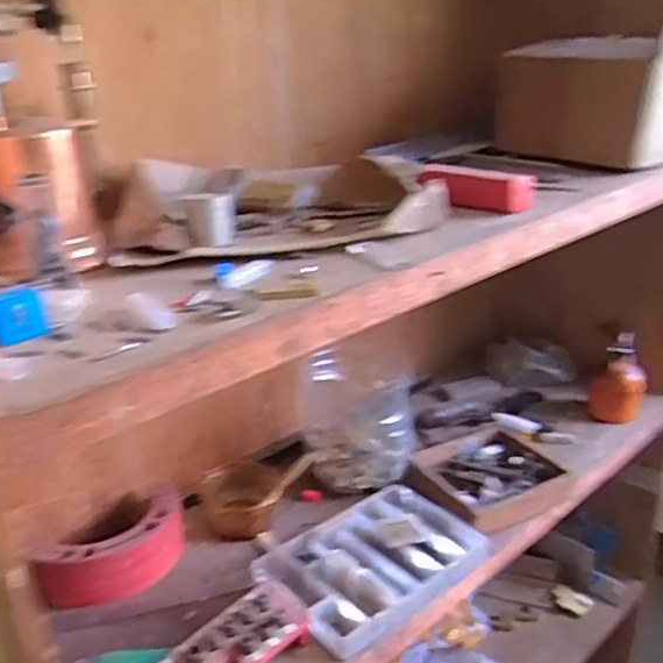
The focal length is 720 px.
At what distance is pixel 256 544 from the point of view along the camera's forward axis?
100.0 cm

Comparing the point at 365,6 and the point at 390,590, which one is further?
the point at 365,6

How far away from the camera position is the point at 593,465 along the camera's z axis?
1.204 m

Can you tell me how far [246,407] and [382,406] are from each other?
0.225 meters

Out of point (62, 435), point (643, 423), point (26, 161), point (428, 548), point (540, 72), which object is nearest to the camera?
point (62, 435)

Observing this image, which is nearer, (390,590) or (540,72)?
(390,590)

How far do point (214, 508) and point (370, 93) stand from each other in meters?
0.707

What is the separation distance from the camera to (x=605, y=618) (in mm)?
1469

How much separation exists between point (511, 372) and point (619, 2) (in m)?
0.751

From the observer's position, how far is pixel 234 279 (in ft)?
2.166

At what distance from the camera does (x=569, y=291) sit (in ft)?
4.806

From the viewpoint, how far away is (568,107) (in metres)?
1.081

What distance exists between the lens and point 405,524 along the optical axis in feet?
3.209

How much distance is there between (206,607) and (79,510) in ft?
0.824

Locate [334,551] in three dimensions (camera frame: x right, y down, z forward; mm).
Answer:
(4, 287, 920)

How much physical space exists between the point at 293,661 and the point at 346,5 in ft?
3.064

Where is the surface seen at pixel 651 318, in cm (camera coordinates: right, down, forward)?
(60.6, -2.4, 137.5)

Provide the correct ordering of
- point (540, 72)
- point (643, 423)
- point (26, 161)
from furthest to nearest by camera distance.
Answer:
point (643, 423) → point (540, 72) → point (26, 161)

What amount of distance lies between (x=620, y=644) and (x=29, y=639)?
1563 mm

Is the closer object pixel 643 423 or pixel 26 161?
pixel 26 161

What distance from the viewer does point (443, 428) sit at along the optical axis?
1.295 m

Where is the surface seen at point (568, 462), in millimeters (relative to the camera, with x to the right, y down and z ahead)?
(415, 230, 1255)

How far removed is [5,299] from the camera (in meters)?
0.549
